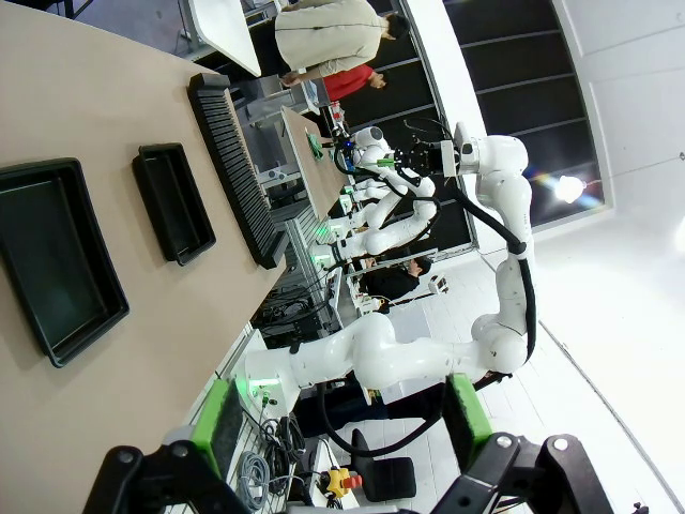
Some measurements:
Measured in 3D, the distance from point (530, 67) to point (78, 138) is 5.50 metres.
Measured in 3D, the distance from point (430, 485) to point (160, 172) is 2.80 metres.
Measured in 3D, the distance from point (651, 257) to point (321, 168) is 3.72 metres.
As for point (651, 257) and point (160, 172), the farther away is point (651, 257).
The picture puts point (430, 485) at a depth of 2.49 metres.
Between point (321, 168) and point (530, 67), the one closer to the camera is point (321, 168).
